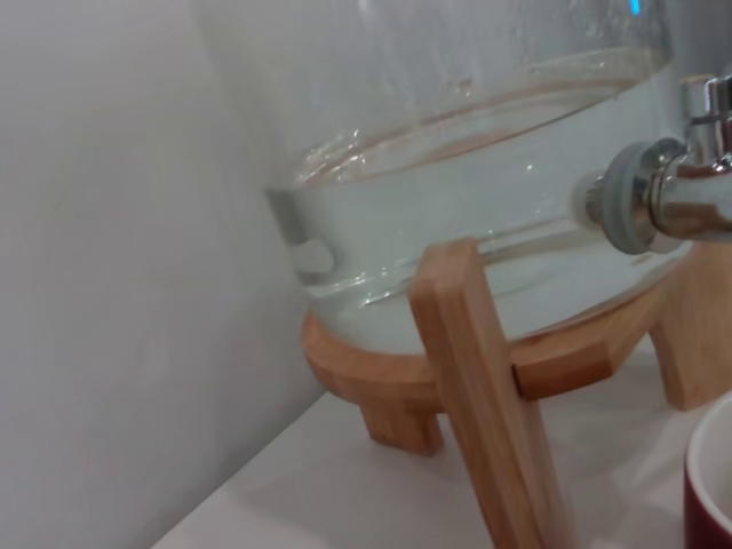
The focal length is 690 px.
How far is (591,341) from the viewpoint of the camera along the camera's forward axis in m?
0.20

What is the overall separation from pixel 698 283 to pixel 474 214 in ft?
0.47

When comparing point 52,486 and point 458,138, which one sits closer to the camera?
point 458,138

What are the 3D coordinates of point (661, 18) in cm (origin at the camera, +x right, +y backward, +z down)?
(8.9, -20.7, -7.6)

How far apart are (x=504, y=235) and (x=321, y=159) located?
6.1 centimetres

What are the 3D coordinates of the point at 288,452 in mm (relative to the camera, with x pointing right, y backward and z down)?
(-39, -389, 97)

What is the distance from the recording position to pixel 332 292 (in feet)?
0.76

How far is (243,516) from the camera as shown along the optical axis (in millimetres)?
349

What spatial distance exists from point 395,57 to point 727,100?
8.7cm

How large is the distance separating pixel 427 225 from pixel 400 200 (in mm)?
11

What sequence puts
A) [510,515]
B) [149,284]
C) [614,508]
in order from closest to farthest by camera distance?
[510,515]
[614,508]
[149,284]

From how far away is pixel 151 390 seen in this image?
0.36 m

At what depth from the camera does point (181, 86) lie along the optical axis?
0.37 meters

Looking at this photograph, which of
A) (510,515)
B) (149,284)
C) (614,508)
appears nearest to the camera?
(510,515)

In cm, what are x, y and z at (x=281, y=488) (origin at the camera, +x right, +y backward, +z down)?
(-3.9, -36.0, 10.9)

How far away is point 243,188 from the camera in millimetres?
401

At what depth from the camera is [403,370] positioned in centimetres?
21.5

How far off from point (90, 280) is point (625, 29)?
0.26 m

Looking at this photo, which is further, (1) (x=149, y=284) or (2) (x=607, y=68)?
(1) (x=149, y=284)

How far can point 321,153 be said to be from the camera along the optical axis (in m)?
0.22

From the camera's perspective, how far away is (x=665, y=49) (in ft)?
0.68

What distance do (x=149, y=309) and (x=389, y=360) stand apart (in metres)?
0.18

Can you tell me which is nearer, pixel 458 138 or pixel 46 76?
pixel 458 138
